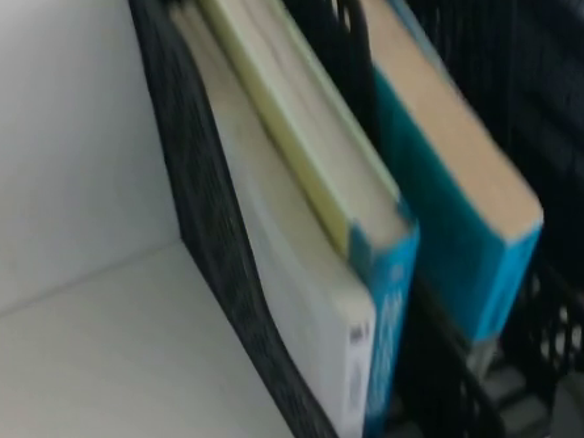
Input: Which lies at the greater depth: the book at x=286, y=100 or the stand at x=221, y=272?
Options: the stand | the book
Output: the stand
Input: Which lies at the greater depth: pixel x=306, y=228 or pixel x=268, y=287?
Options: pixel x=306, y=228 | pixel x=268, y=287
Output: pixel x=268, y=287
Input: Which lies at the greater depth: pixel x=198, y=295 or pixel x=582, y=198?
Options: pixel x=582, y=198 | pixel x=198, y=295
Output: pixel x=198, y=295
Input: Which lies at the greater depth: pixel x=61, y=113 or pixel x=45, y=249?
Options: pixel x=61, y=113 | pixel x=45, y=249
Output: pixel x=45, y=249
Input: Please tell me the depth of pixel x=297, y=182 as seen from the camera.
Options: 0.105 m | 0.360 m | 0.194 m
Output: 0.360 m
Input: What distance separates pixel x=582, y=198 from pixel x=306, y=228?
Options: 0.614 m | 0.205 m | 0.296 m | 0.426 m
Output: 0.205 m
